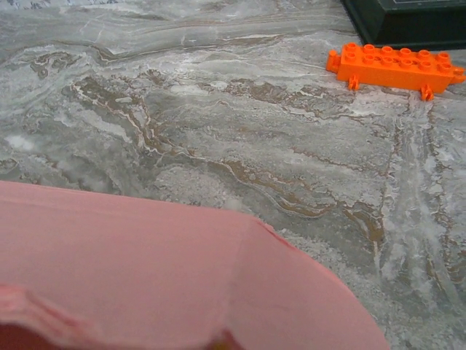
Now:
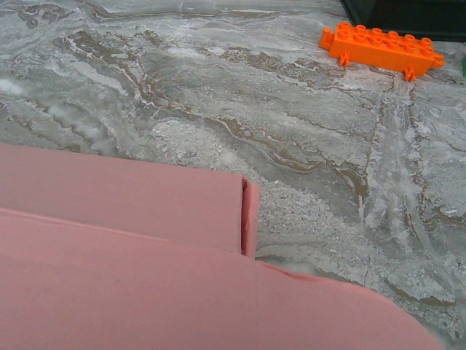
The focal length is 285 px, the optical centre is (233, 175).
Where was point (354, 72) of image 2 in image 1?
[365, 95]
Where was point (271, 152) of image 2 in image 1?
[278, 196]
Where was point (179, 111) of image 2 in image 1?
[182, 156]
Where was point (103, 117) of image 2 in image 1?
[108, 169]
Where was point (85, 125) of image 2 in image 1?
[91, 179]
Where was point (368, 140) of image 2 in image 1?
[383, 174]
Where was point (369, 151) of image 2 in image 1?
[384, 187]
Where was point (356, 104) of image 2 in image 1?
[368, 133]
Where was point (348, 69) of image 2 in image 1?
[358, 93]
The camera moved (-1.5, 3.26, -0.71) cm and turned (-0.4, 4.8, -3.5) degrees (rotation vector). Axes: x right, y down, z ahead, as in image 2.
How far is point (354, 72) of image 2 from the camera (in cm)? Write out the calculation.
In image 1: (365, 95)
Lens distortion: small
With the camera's turn undone = (365, 95) rotated by (0.4, -4.8, 3.5) degrees = (342, 103)
Disparity in y = 103 - 72 = 31 px
Pixels from centre = 103 - 175 = -72 px
Depth = (focal length × move down - pixels from centre × move ahead) / disparity = (285 × 3.26 - (-72) × (-0.71)) / 31 = (929.1 - 51.12) / 31 = 877.98 / 31 = 28.3 cm
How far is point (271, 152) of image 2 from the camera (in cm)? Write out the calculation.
In image 1: (278, 196)
Lens distortion: small
With the camera's turn undone = (278, 196) rotated by (0.4, -4.8, 3.5) degrees = (253, 196)
Disparity in y = 196 - 152 = 44 px
Pixels from centre = 196 - 175 = 21 px
Depth = (focal length × move down - pixels from centre × move ahead) / disparity = (285 × 3.26 - 21 × (-0.71)) / 44 = (929.1 - (-14.91)) / 44 = 944.01 / 44 = 21.5 cm
